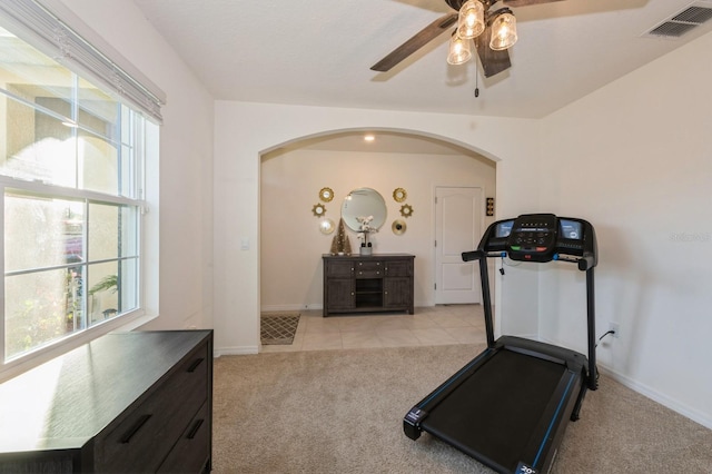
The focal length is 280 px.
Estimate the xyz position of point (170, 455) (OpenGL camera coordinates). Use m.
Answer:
(-0.70, -0.82, -1.06)

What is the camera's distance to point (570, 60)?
2176 millimetres

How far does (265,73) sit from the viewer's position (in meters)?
2.37

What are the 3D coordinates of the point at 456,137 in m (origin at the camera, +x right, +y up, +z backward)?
(1.14, 1.13, -3.18)

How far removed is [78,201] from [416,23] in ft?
7.20

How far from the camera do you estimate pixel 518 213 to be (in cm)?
329

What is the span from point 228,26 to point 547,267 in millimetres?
3773

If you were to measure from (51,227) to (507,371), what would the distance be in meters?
2.93

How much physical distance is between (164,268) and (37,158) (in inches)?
38.7

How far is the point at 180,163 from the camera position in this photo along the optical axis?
7.31 feet

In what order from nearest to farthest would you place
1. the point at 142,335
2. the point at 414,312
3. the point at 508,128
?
the point at 142,335 < the point at 508,128 < the point at 414,312

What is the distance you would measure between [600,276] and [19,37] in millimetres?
4019

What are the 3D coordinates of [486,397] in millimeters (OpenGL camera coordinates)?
(861, -1059, -1850)

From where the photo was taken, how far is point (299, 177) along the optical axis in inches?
183

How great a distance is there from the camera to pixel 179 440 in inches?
44.2

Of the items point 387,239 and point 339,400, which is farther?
point 387,239

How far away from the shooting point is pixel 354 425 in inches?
73.2

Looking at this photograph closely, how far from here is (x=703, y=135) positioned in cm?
192

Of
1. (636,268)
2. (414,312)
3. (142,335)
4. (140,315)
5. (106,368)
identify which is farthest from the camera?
(414,312)

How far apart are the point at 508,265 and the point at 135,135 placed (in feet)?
12.3

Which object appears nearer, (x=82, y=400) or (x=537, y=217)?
(x=82, y=400)

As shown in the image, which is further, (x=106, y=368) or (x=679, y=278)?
(x=679, y=278)

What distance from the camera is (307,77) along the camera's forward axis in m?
2.41
